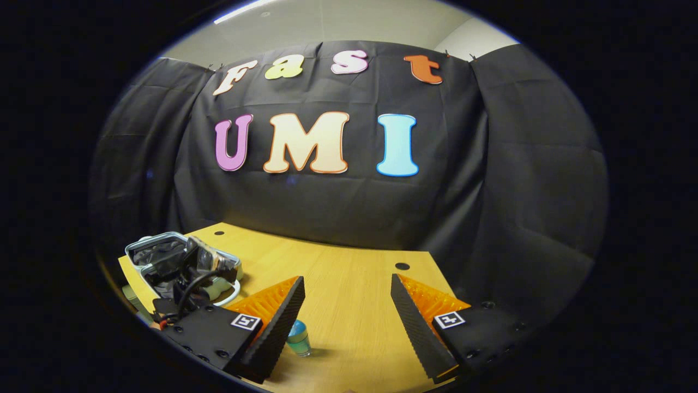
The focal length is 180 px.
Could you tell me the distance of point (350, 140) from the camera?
70.5 cm

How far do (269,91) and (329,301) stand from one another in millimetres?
1048

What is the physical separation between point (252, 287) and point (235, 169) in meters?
0.628

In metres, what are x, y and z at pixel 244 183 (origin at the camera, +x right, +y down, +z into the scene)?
(-0.503, -0.096, 0.733)

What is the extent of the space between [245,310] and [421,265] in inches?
25.46

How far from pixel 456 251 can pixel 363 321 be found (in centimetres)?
68.6

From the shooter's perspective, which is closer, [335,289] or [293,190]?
[335,289]

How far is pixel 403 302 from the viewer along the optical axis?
0.371ft

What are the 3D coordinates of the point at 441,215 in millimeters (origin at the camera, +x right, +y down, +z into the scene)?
(440, 79, 741)

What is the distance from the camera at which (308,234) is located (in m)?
0.776

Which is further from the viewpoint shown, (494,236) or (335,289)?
(494,236)

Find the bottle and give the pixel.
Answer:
[298,338]

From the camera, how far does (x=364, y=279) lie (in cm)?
49.9

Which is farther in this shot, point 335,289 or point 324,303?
point 335,289

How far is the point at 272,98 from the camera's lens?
67.1 centimetres

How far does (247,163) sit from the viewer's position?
0.717 metres

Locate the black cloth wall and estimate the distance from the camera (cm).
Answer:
[338, 207], 74.5 cm

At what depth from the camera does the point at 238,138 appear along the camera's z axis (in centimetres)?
68.6

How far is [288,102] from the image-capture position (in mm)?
675

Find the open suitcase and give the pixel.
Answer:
(158, 256)
